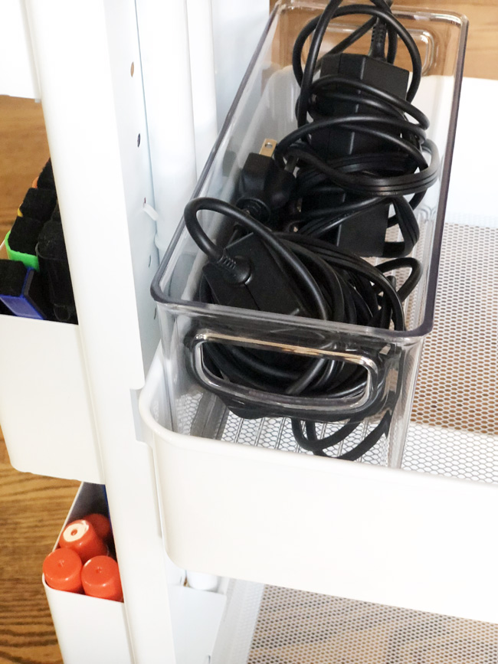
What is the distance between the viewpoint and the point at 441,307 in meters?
0.60

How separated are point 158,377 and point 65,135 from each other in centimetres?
16

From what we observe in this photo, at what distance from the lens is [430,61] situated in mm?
586

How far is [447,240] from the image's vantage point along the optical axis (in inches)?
26.1

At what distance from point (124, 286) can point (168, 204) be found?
70mm

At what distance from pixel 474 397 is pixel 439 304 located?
0.10 m

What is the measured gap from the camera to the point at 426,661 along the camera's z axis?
80cm

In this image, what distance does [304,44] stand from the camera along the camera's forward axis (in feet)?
1.95

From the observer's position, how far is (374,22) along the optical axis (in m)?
0.53

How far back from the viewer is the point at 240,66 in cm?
59

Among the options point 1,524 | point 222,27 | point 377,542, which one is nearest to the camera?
point 377,542

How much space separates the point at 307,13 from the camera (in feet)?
1.99

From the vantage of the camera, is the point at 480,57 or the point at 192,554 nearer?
the point at 192,554

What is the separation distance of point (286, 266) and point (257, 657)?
22.2 inches

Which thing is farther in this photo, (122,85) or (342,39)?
(342,39)

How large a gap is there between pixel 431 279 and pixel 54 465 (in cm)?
30

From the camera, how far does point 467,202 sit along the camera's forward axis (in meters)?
0.68

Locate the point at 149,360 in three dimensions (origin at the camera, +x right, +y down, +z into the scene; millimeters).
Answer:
(-59, 17, 439)

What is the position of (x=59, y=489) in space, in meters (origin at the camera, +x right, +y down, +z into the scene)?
(-0.27, 0.22, 1.05)

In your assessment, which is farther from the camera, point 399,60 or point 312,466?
point 399,60

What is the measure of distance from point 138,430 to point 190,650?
34 centimetres

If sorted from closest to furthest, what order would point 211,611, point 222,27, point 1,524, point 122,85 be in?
point 122,85
point 222,27
point 211,611
point 1,524

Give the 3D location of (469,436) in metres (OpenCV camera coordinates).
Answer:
(0.15, 0.07, 0.49)
